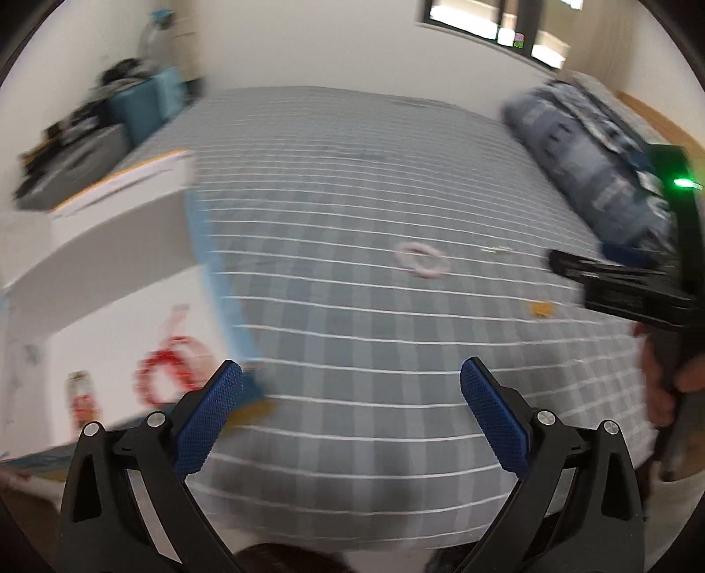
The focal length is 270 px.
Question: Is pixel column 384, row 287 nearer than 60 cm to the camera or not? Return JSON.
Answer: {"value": true}

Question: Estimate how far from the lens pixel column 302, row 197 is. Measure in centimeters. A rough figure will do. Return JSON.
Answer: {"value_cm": 46}

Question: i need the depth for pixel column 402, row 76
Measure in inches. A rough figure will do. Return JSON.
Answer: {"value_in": 35}

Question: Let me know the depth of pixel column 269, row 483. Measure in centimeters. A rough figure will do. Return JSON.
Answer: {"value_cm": 18}

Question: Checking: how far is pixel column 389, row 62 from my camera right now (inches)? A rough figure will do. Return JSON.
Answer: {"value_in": 33}

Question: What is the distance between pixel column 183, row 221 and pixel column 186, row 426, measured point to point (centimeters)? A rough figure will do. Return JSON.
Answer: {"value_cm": 28}

